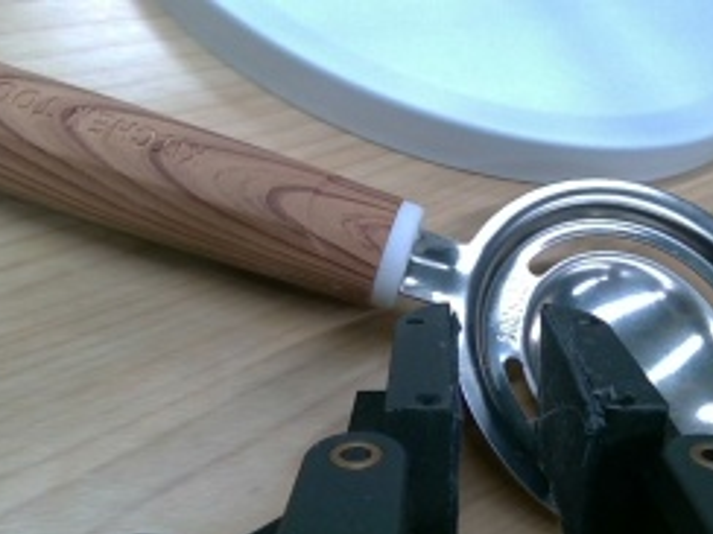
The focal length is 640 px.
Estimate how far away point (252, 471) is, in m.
0.10
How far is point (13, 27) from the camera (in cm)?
12.9
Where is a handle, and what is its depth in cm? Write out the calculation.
Position in the image: (65, 147)
Edge pixels: (85, 218), (122, 102)
Span in pixels = √((122 - 85)² + (218 - 102)²) = 122 px
Actual span ≈ 2.0 cm
Depth = focal length · actual span / span in pixels = 640 · 2.0 / 122 = 10.5 cm
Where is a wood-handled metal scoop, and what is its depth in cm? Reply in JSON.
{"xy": [597, 246], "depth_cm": 12.0}
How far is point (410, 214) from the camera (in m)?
0.11
